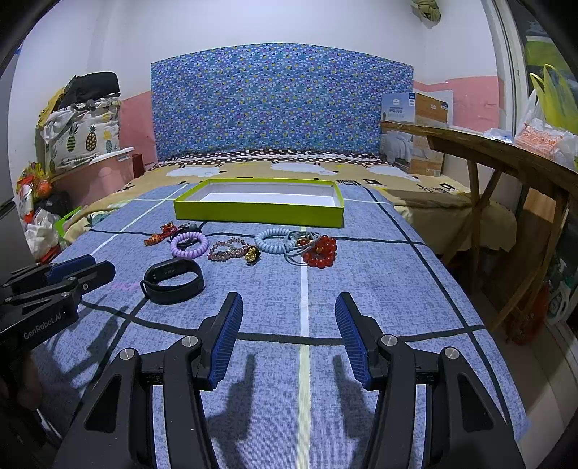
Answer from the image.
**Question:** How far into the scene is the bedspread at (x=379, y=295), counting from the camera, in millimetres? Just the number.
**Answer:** 196

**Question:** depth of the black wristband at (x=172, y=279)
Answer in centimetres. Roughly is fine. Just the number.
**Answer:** 21

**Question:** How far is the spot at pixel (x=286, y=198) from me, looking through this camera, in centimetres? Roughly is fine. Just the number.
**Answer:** 43

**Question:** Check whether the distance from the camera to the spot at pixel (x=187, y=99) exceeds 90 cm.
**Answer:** yes

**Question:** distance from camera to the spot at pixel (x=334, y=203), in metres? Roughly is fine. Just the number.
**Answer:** 0.41

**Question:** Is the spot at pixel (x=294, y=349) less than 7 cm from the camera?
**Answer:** no

